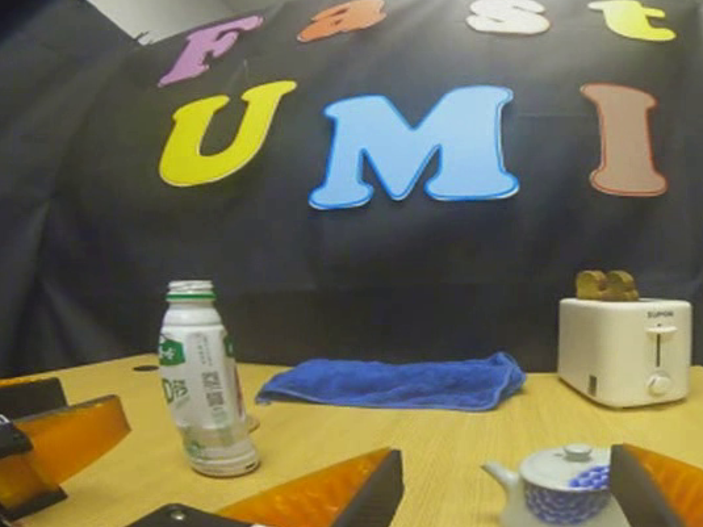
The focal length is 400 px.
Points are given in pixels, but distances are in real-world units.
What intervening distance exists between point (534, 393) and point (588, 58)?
0.776 metres

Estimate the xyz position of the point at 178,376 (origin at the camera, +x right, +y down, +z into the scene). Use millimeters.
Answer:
(-154, 95, 296)

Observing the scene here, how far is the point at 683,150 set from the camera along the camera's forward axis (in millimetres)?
549

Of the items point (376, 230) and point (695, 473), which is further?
point (376, 230)

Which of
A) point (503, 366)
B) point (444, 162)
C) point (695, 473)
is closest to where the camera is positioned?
point (695, 473)

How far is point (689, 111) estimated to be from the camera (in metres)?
0.542

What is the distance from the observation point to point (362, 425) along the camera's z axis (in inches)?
16.91

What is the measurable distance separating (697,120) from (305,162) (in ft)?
2.659

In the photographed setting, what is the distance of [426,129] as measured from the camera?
2.321 ft

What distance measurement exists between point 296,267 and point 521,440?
0.542 metres

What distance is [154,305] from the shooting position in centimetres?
80.6

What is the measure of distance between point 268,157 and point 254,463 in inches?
24.46

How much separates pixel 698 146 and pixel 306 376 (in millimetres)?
877

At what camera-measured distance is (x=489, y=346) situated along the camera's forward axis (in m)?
0.652

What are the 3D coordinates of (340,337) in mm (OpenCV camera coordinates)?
(-22, 152, 735)

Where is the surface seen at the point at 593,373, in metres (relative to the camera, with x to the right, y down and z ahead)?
(0.301, 0.155, 0.418)

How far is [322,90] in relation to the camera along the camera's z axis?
0.734 meters

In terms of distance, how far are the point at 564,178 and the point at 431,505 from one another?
24.98 inches

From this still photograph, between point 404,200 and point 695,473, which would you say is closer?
point 695,473

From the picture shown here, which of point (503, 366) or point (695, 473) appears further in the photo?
point (503, 366)

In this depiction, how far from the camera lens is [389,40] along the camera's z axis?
0.727 m

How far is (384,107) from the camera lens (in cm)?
73.3

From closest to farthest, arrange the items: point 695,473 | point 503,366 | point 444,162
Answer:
point 695,473
point 503,366
point 444,162
